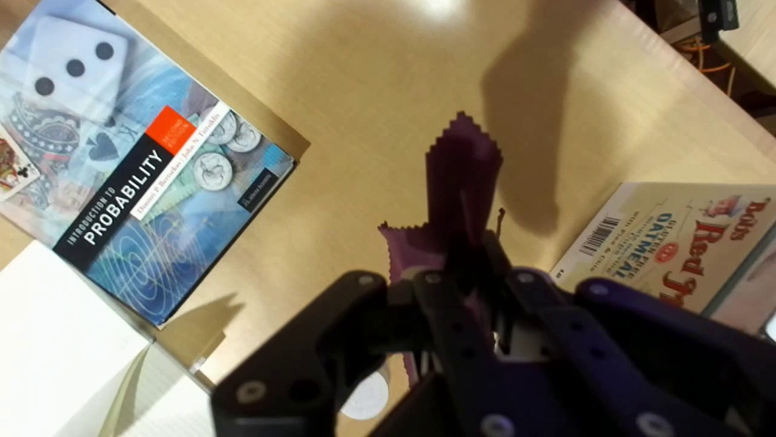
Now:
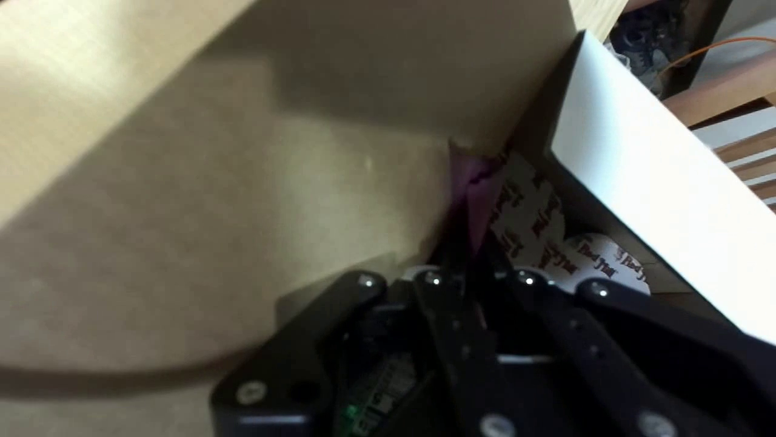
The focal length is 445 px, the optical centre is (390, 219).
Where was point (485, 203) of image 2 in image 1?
moved
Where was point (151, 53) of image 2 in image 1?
[417, 128]
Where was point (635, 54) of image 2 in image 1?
out of view
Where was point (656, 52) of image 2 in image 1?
out of view
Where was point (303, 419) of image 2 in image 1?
on the gripper
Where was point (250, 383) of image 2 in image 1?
on the gripper
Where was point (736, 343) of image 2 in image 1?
on the gripper
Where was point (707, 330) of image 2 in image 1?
on the gripper
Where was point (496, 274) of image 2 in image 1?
on the gripper
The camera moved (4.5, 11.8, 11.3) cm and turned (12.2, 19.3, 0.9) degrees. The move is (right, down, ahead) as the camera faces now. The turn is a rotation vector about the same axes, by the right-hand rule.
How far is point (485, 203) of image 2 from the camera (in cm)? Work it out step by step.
Match in image 1: it moved, so can't triangulate
Estimated depth ≈ 15.9 cm
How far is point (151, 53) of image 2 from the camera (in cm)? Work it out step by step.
Match in image 1: (417, 128)
Lens distortion: small
Without the rotation = (417, 128) rotated by (-12.2, -19.3, -0.9) degrees = (264, 224)
Shift in y = 224 - 53 = 171 px
Pixels from centre = 224 - 219 = 5 px
Depth = (focal length × move down - pixels from centre × move ahead) / shift = (445 × 11.8 - 5 × 11.3) / 171 = (5251 - 56.5) / 171 = 5194.5 / 171 = 30.4 cm
